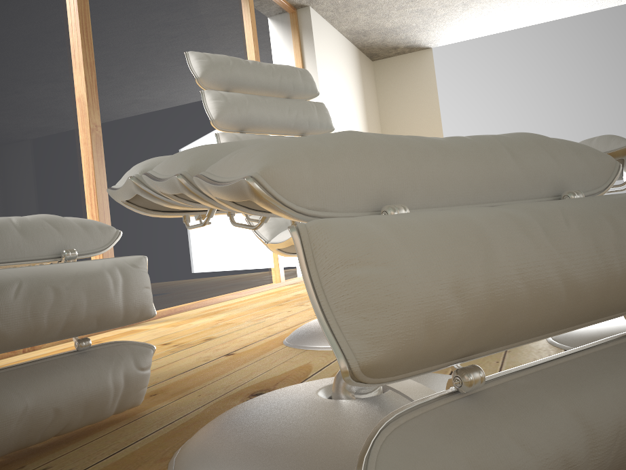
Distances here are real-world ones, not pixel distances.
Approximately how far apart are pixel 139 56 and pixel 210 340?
1.85 m

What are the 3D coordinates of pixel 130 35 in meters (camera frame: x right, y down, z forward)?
(-0.97, -1.06, 3.15)

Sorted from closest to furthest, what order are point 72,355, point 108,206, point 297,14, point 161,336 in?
point 72,355 → point 161,336 → point 108,206 → point 297,14

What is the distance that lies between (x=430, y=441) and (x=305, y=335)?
1284 millimetres

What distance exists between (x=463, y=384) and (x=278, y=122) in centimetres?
168

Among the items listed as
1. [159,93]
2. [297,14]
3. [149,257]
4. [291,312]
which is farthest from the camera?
[297,14]

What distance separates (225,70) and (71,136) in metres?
1.04

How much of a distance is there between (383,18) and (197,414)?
5540 millimetres

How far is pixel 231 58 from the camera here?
6.69 ft

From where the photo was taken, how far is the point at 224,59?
79.3 inches

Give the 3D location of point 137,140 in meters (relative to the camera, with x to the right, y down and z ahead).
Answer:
(-0.91, -0.49, 3.11)

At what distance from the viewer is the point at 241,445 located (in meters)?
0.76

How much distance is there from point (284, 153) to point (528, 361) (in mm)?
884

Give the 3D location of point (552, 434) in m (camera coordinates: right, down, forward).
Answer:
(0.20, 0.16, 0.50)

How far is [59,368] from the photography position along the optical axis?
100cm

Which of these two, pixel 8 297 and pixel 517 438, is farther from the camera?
pixel 8 297

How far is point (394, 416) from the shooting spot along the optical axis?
469mm

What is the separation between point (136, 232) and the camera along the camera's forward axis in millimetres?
3029

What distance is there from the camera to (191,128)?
3616 millimetres

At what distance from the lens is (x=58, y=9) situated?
2.68 meters

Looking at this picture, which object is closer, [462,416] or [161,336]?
[462,416]

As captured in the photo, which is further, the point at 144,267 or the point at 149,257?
the point at 149,257

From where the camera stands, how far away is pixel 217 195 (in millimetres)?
576
